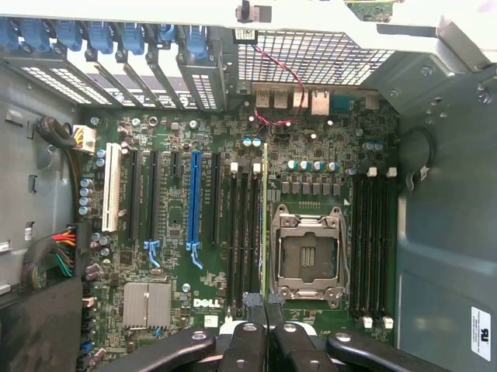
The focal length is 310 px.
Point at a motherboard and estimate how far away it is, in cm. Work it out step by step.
Position in the image: (213, 208)
Opposite edges: (93, 235), (394, 221)
Size in the image = √((394 − 93)² + (235 − 221)²) = 301 px
Physical size ≈ 30.6 cm
Depth = focal length × physical size / size in the image = 310 × 30.6 / 301 = 31.5 cm
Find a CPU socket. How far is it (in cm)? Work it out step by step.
Position in the image: (307, 259)
Opposite edges: (307, 299), (309, 216)
Size in the image = √((309 − 307)² + (299 − 216)²) = 83 px
Physical size ≈ 8.4 cm
Depth = focal length × physical size / size in the image = 310 × 8.4 / 83 = 31.4 cm
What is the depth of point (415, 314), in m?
0.279
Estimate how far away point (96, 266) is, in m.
0.304
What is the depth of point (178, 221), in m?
0.311
